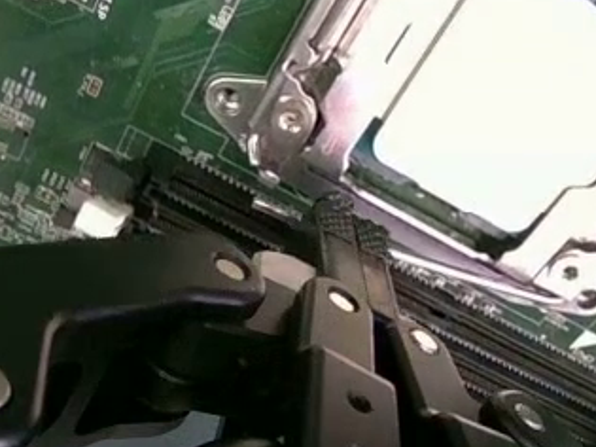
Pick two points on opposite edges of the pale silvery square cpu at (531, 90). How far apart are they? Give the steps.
True span ≈ 4.4 cm
Opposite edges: (454, 205), (589, 4)
Span in the image = √((589 - 454)² + (205 - 4)²) = 242 px
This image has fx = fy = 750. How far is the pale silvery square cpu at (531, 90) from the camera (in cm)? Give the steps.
Distance from the camera = focal length × true span / span in the image = 750 × 4.4 / 242 = 13.6 cm
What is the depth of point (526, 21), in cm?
13.3
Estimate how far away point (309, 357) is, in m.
0.098
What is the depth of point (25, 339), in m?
0.080
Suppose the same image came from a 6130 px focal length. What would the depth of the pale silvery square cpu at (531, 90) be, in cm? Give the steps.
Distance from the camera = focal length × true span / span in the image = 6130 × 4.4 / 242 = 111.5 cm
